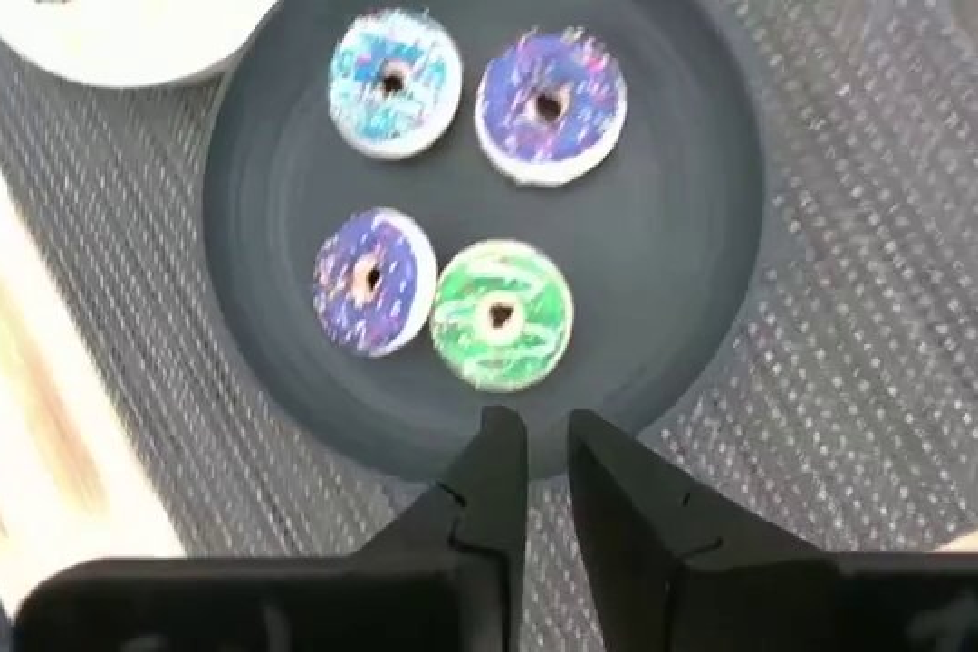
Which way along the image's horizontal axis does the pale green donut need to go to meet the white plate at pixel x=115, y=44? Choose left or right.
a) right
b) left
Answer: b)
Looking through the camera, how would the pale green donut at pixel x=500, y=354 have to move, left/right, up/down and forward/back, to end up at the black plate at pixel x=645, y=232?
a) right by 4.9 cm, up by 4.1 cm and forward by 0.3 cm
b) right by 4.9 cm, down by 4.1 cm and forward by 0.3 cm
c) left by 4.9 cm, down by 4.1 cm and forward by 0.3 cm
d) left by 4.9 cm, up by 4.1 cm and forward by 0.3 cm
Answer: a)
Tell me if the pale green donut is up or down from the white plate at pixel x=115, y=44 in this photo.
a) up
b) down
Answer: b)
In terms of width, is the pale green donut larger than 9.7 cm?
a) No
b) Yes
Answer: a)
